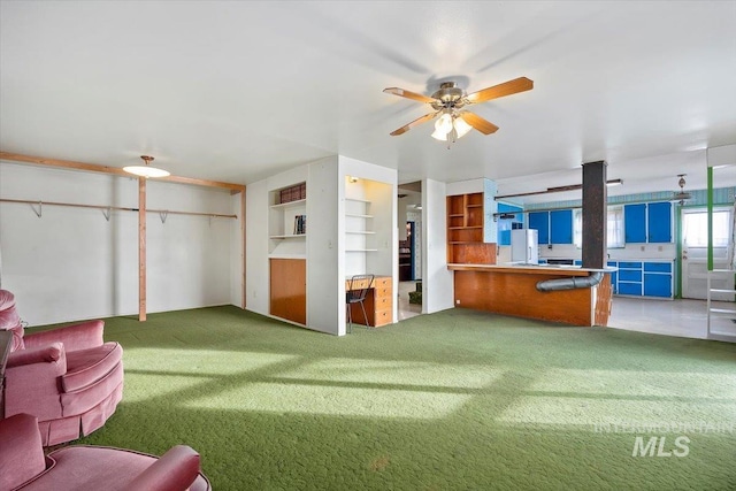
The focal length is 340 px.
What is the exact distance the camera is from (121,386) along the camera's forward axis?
263 centimetres

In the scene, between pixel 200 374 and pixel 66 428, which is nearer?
pixel 66 428

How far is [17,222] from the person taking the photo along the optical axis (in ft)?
16.9

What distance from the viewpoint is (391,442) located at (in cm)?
214

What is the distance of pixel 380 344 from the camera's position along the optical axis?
4297mm

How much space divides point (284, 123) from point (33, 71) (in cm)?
192

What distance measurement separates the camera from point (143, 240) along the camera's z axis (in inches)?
225

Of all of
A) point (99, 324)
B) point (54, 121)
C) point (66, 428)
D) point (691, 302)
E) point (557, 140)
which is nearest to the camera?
point (66, 428)

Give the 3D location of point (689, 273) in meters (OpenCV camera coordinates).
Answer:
(7.56, 0.65, 8.05)

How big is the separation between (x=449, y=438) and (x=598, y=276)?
14.2 ft

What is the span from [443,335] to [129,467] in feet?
13.1

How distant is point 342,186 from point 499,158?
239 centimetres

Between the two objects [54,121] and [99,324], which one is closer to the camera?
[99,324]

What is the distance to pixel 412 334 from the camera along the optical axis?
4.81 m

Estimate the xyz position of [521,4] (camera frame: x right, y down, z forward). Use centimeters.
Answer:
(82, -129, 182)

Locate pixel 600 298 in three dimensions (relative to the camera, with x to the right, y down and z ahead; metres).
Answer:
(3.68, 0.84, 5.41)

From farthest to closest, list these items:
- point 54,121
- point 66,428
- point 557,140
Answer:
point 557,140 → point 54,121 → point 66,428

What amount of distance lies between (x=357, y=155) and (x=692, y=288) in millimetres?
8649

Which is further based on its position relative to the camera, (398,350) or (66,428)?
(398,350)

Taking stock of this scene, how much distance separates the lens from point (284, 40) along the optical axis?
215cm

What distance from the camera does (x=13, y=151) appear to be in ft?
14.9

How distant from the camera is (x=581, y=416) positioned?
2445 millimetres

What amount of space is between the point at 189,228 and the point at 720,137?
328 inches
